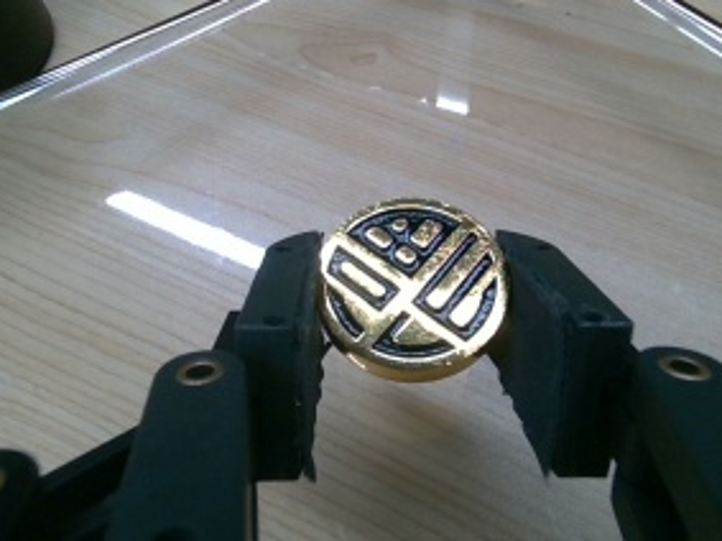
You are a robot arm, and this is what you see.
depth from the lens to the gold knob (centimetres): 9.0
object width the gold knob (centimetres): 2.9
